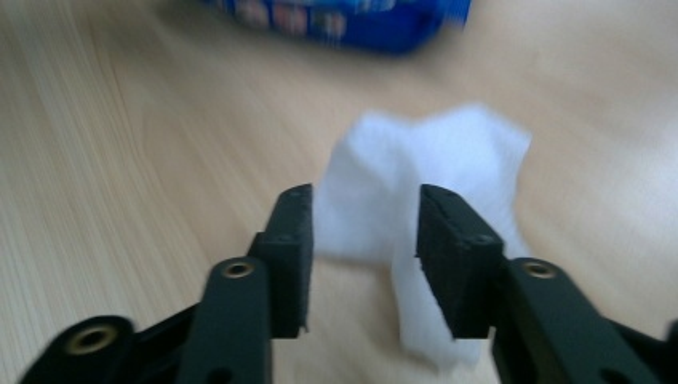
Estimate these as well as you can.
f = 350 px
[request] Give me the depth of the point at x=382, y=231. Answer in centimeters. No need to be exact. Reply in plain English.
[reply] Roughly 16 cm from the viewpoint.
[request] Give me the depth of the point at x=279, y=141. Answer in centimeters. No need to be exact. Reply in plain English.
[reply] Roughly 19 cm from the viewpoint.
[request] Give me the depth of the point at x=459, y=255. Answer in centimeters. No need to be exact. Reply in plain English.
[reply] Roughly 7 cm from the viewpoint.
